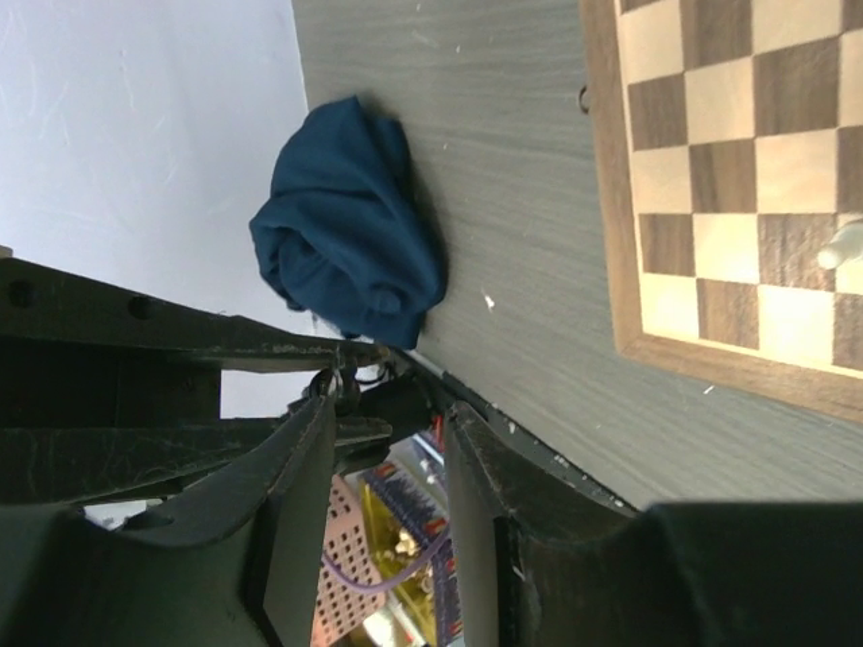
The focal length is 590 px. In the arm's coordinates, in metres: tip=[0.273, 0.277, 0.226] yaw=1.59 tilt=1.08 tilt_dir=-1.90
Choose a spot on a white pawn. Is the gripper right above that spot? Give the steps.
White pawn: pixel (859, 243)
Spot straight below the gripper: (801, 248)
Gap right in the image ≈ 0.019 m
Gap up in the image ≈ 0.011 m
Image right, in the arm's axes = (cos(yaw), sin(yaw)) = (cos(1.59), sin(1.59)) = (-0.019, 1.000)
Image up, in the arm's axes = (-sin(yaw), cos(yaw)) = (-1.000, -0.019)
Move = gap right × image right + gap up × image up = 0.019 × (-0.019, 1.000) + 0.011 × (-1.000, -0.019) = (-0.011, 0.019) m
New position = tip + move = (0.273, 0.277) + (-0.011, 0.019) = (0.262, 0.296) m
Length of the move = √((-0.011)² + 0.019²) = 0.022 m
Lined up (within 0.02 m)? 0.022 ≥ 0.02, so no
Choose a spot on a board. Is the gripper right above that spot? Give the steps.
Board: pixel (784, 93)
Spot straight below the gripper: (801, 248)
Gap right in the image ≈ -0.025 m
Gap up in the image ≈ 0.053 m
Image right, in the arm's axes = (cos(yaw), sin(yaw)) = (cos(1.59), sin(1.59)) = (-0.019, 1.000)
Image up, in the arm's axes = (-sin(yaw), cos(yaw)) = (-1.000, -0.019)
Move = gap right × image right + gap up × image up = -0.025 × (-0.019, 1.000) + 0.053 × (-1.000, -0.019) = (-0.053, -0.026) m
New position = tip + move = (0.273, 0.277) + (-0.053, -0.026) = (0.220, 0.251) m
Length of the move = √((-0.053)² + (-0.026)²) = 0.059 m
Lined up (within 0.02 m)? 0.059 ≥ 0.02, so no
